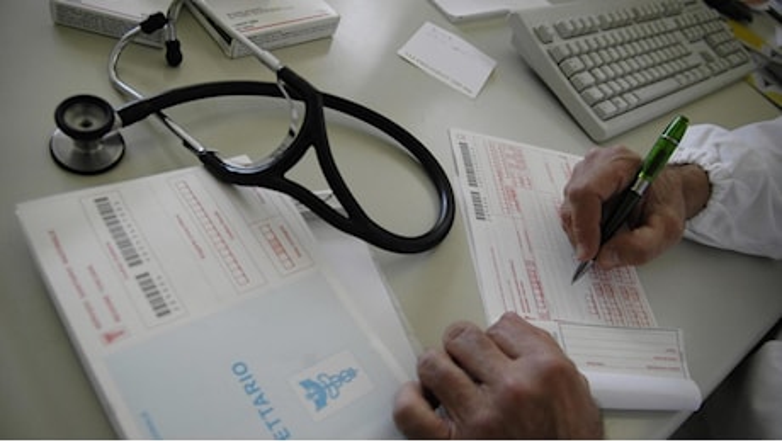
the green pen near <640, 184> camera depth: 26 inches
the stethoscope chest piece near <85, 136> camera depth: 23 inches
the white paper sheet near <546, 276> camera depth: 26 inches
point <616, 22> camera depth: 35 inches
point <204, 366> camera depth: 20 inches
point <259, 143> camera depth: 26 inches
